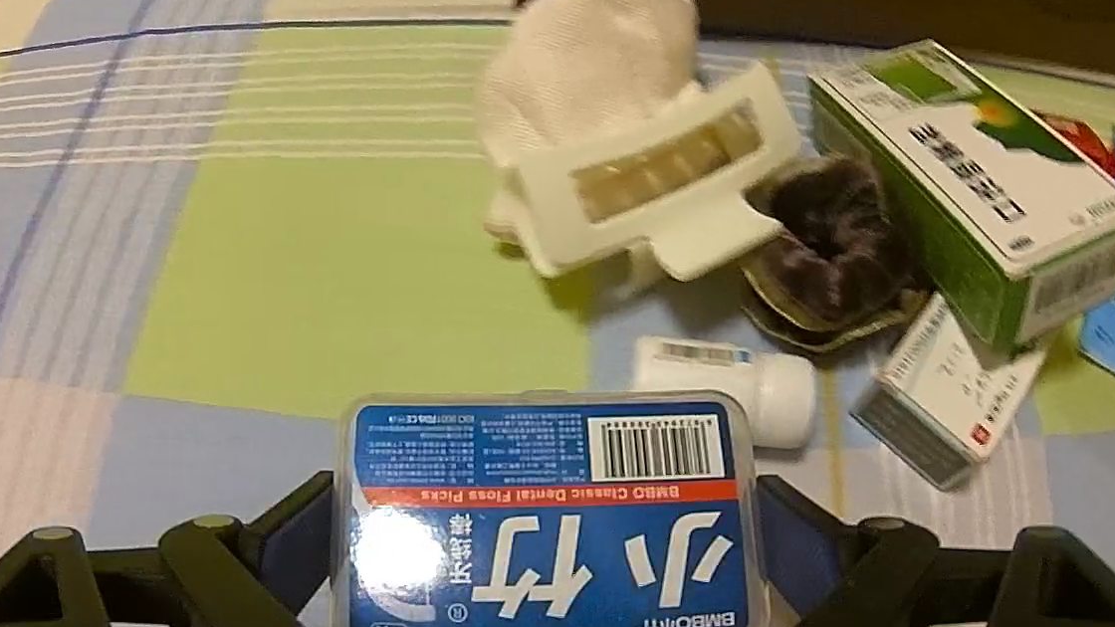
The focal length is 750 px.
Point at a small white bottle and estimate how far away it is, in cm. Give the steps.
Location: (775, 385)
Opposite edges: (633, 375), (815, 408)
Size in pixels = √((815 − 633)² + (408 − 375)²) = 185 px
True size ≈ 4.8 cm
Depth = focal length × true size / size in pixels = 750 × 4.8 / 185 = 19.5 cm
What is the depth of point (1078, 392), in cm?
20.4
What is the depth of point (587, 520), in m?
0.124
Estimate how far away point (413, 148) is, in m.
0.255
